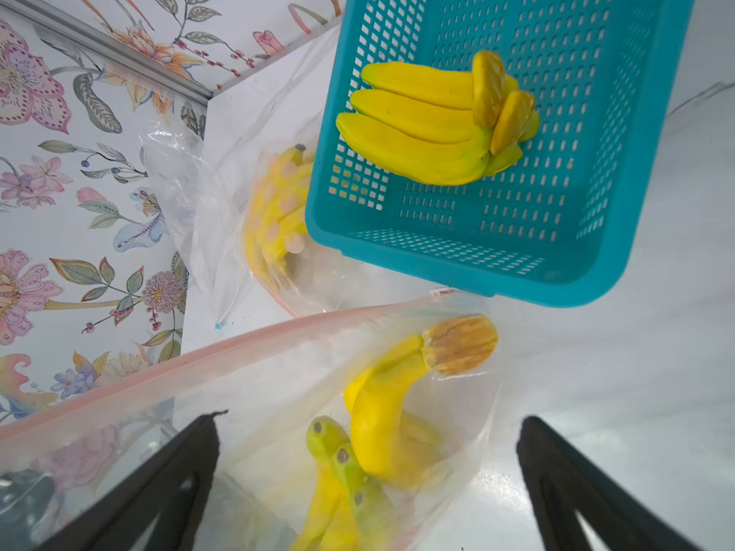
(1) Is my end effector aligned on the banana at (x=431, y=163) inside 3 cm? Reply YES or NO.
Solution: NO
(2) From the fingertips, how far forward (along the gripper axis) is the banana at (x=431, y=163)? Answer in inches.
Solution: Roughly 8.6 in.
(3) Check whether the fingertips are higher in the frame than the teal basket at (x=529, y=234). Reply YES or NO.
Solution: NO.
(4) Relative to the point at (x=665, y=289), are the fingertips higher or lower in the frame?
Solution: In the frame, the fingertips appear lower than the point at (x=665, y=289).
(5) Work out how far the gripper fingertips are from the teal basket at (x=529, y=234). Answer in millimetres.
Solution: About 254 mm straight-line.
